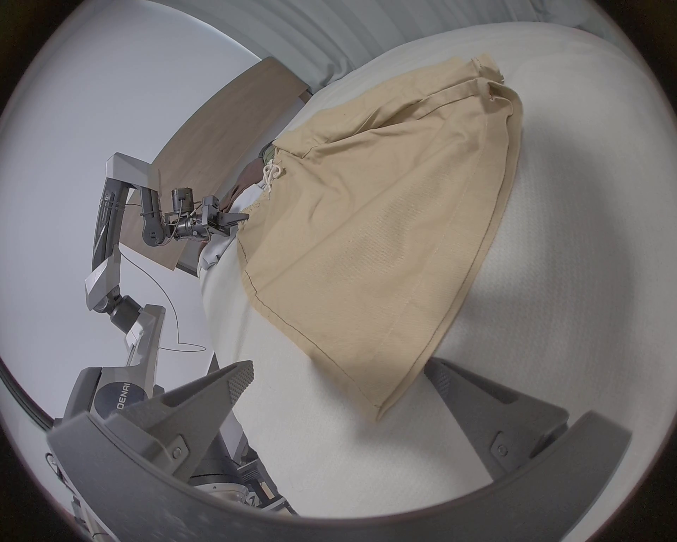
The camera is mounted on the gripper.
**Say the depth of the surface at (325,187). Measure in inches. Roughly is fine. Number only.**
8

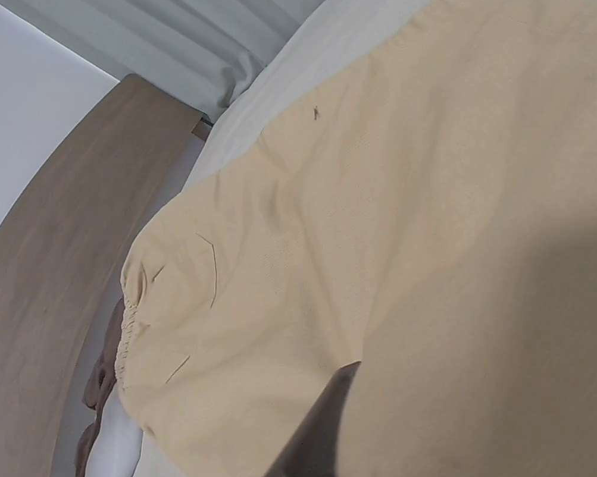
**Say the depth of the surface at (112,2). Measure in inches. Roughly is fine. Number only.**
37

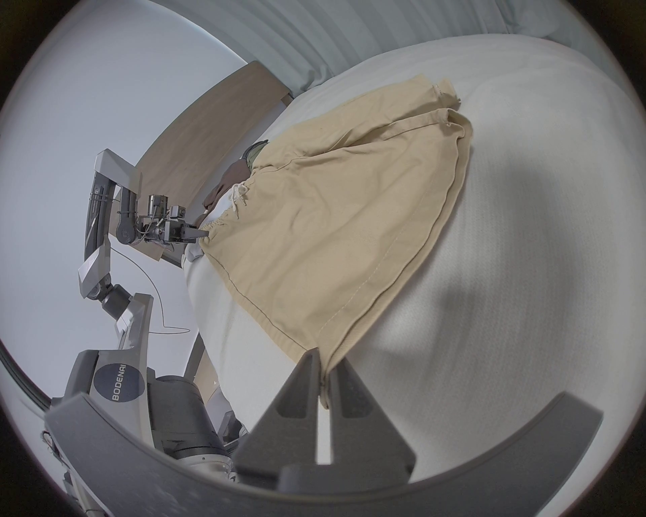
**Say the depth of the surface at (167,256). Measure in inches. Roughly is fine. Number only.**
31

